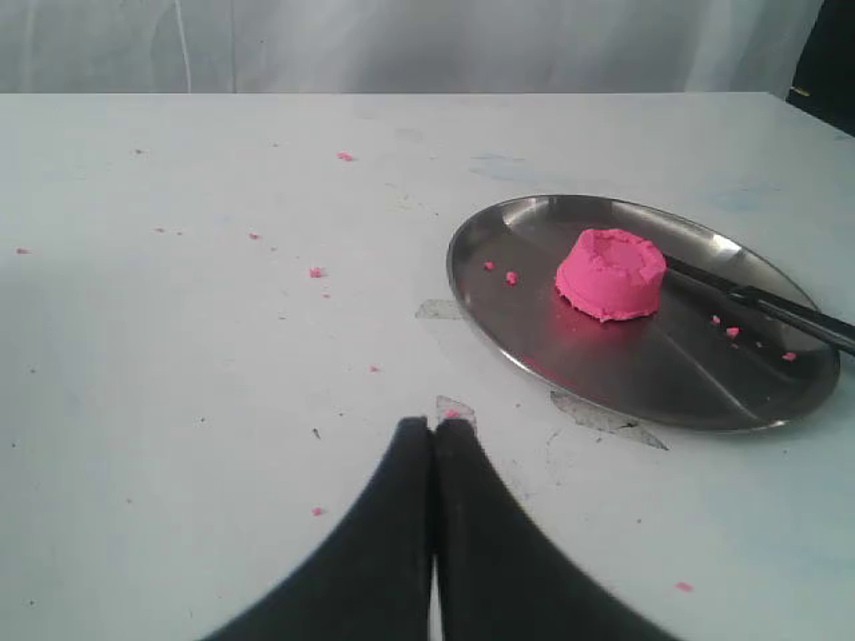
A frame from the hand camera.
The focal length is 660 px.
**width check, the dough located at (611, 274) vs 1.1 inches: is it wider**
Yes

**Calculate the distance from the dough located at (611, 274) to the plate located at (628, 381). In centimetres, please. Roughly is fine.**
7 centimetres

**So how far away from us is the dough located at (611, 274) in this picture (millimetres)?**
420 millimetres

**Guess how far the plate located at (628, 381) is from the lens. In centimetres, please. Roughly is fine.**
40 centimetres

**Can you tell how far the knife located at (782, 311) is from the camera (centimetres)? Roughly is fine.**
44 centimetres

